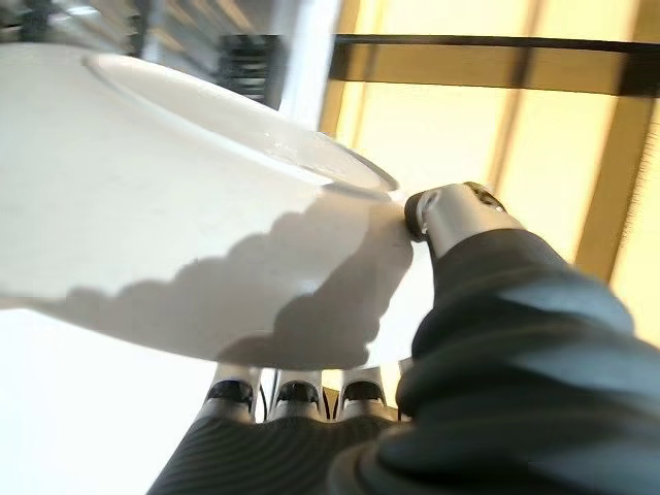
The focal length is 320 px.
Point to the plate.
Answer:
(156,217)

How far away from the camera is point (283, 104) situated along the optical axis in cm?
42.1

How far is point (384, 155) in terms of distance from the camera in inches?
22.17
